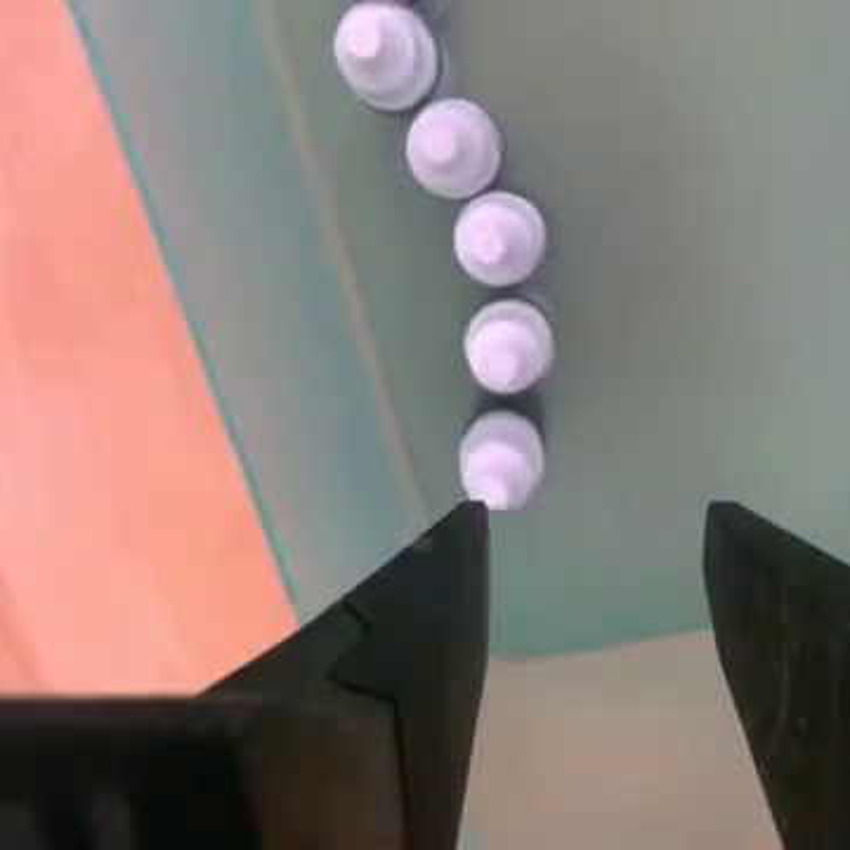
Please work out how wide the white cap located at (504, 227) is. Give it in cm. It measures about 1.7 centimetres.
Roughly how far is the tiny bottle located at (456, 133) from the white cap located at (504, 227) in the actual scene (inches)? Estimated: 0.7 inches.
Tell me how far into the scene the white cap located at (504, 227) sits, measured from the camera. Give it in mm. 139 millimetres from the camera.
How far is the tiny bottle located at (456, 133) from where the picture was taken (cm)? The camera is 13.5 centimetres from the tiny bottle located at (456, 133).
